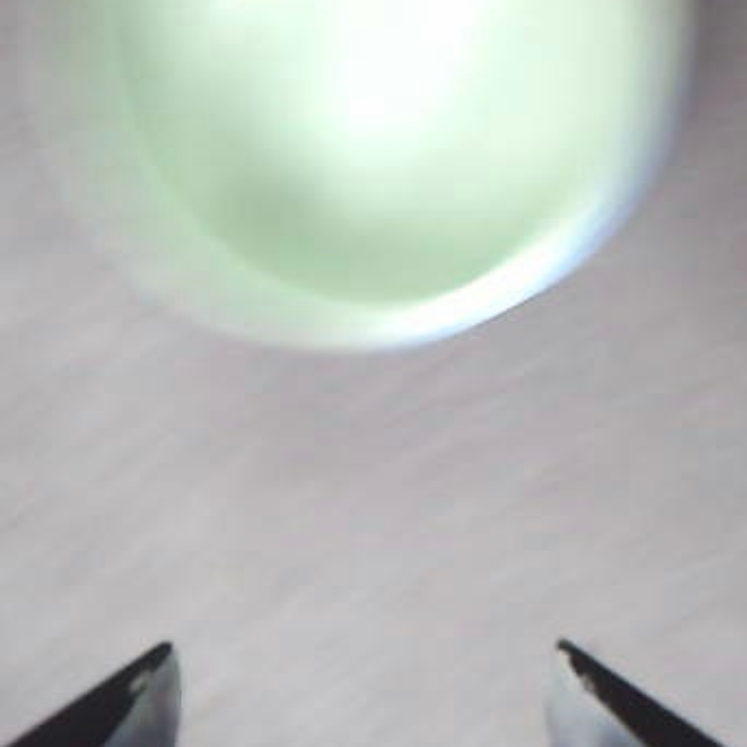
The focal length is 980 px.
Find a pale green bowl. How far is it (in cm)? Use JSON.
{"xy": [337, 151], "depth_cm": 28.5}
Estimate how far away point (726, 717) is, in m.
0.30
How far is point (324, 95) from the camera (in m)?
0.28
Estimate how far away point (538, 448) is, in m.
0.30
